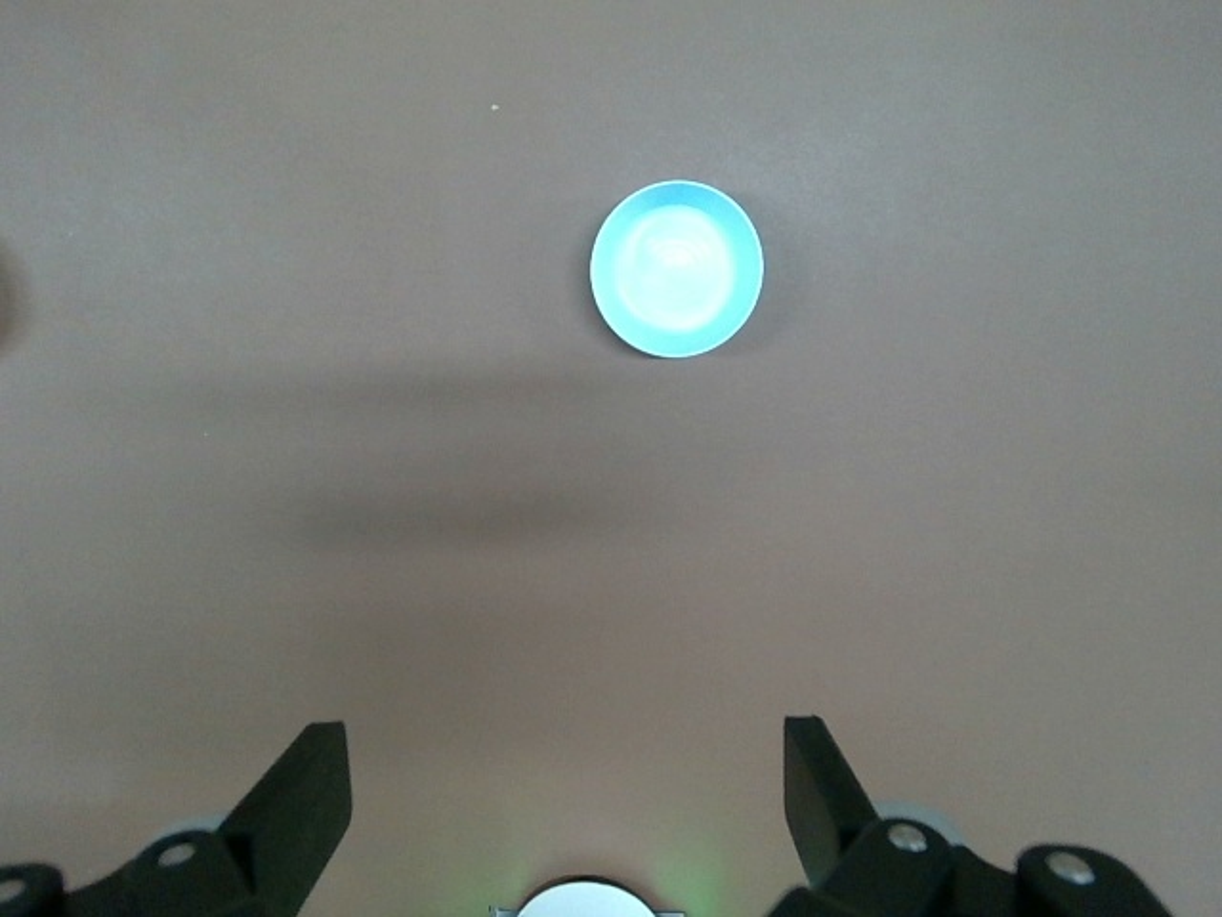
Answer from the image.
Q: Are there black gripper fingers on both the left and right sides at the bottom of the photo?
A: Yes, one on each side.
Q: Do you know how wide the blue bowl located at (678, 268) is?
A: 12.4cm
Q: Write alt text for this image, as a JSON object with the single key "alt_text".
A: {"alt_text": "View from above of a round light blue dish on a plain greyish-brown surface, with black gripper fingers at the bottom edge."}
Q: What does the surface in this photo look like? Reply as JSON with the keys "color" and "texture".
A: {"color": "greyish brown", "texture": "smooth and plain"}
